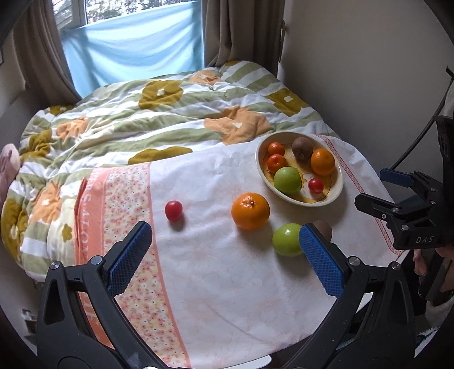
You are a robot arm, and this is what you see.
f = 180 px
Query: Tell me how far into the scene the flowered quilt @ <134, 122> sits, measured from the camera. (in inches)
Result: 27.4 inches
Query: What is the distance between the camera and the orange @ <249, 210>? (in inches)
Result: 9.9 inches
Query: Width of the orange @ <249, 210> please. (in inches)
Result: 2.3 inches
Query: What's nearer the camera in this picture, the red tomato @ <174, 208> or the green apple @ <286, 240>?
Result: the green apple
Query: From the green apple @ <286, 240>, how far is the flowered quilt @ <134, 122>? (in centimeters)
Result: 76.2 centimeters
